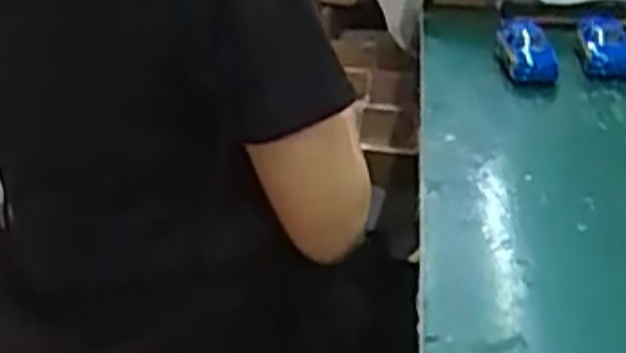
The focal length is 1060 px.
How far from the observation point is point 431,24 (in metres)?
1.310

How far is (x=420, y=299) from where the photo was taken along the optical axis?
72.4 centimetres

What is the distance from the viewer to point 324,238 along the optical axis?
0.968m

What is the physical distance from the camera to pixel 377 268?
3.309 ft

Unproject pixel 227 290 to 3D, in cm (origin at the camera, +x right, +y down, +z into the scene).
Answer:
(-8.2, 10.9, 101.9)

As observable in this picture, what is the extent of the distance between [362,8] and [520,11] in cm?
54.5

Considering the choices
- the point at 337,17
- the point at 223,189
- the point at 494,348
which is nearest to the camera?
the point at 494,348

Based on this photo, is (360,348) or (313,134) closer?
(313,134)

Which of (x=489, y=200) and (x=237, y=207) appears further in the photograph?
(x=237, y=207)

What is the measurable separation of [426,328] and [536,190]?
23.1 cm

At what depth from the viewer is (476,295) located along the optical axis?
28.88 inches

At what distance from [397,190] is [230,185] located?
0.799 feet

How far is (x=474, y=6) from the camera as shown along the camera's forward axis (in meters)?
1.349

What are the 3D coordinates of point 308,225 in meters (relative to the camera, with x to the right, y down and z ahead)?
(-0.004, 0.044, 0.952)

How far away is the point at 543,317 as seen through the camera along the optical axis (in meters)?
0.716

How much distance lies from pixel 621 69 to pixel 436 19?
0.852ft

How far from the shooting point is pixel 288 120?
857 mm

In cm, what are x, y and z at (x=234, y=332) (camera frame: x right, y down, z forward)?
(-7.8, 15.5, 106.2)

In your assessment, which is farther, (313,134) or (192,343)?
(192,343)

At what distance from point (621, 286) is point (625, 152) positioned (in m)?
0.241

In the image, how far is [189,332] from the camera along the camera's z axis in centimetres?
106.6

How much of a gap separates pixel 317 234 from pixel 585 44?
368mm

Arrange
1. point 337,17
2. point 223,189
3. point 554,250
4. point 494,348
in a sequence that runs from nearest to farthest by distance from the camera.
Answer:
point 494,348 < point 554,250 < point 223,189 < point 337,17
